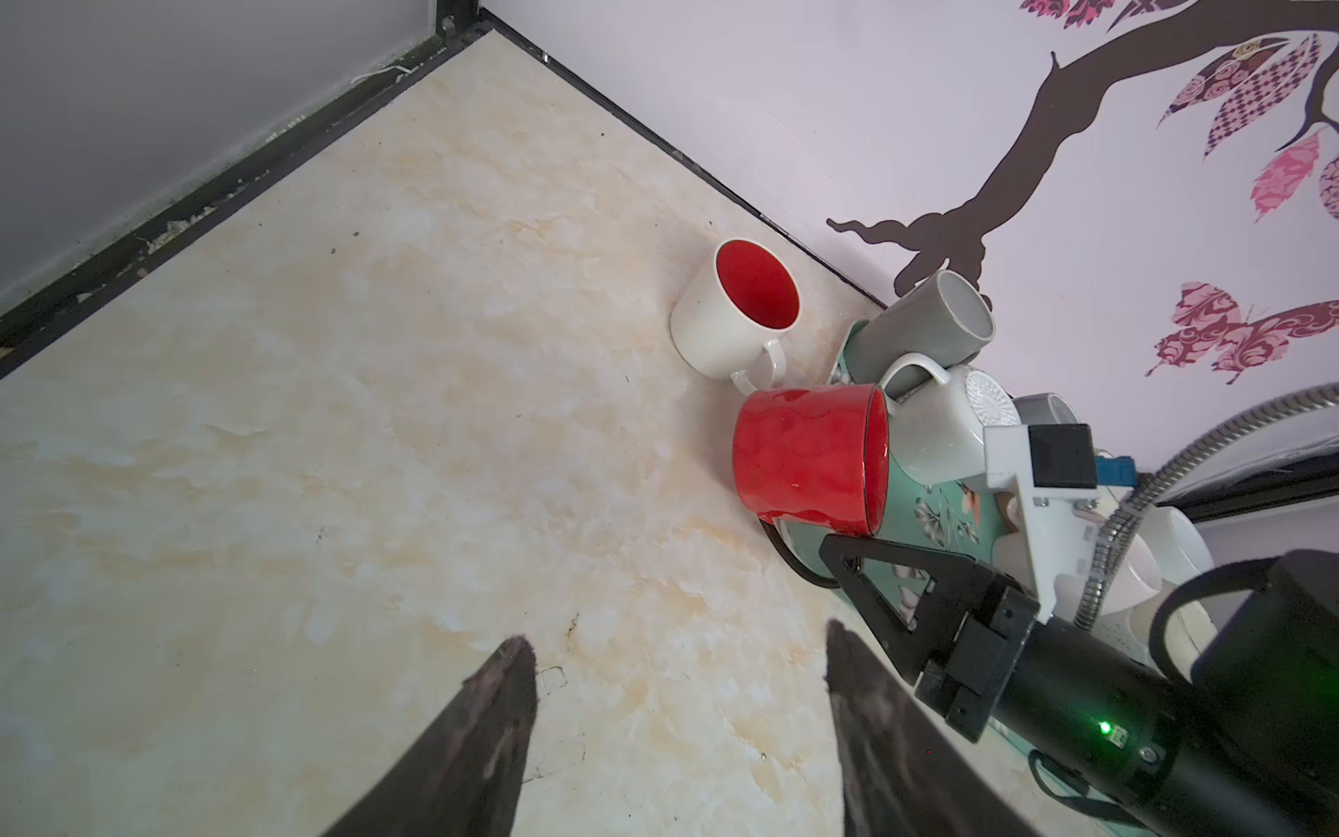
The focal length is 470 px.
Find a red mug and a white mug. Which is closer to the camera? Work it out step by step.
Red mug: pixel (811, 437), depth ~ 28.4 cm
White mug: pixel (755, 294), depth ~ 39.7 cm
Compare the depths: 28.4 < 39.7
Answer: red mug
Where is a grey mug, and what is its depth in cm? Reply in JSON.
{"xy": [941, 323], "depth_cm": 41.4}
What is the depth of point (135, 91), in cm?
26.8
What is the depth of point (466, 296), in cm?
33.7
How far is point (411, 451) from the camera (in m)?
0.28
